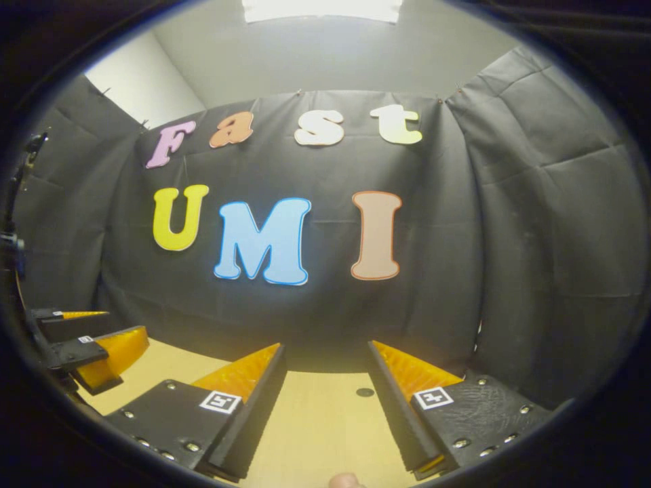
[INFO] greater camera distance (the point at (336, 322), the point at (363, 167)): point at (363, 167)
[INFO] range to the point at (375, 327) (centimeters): 63.2
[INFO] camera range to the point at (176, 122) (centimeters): 94.6
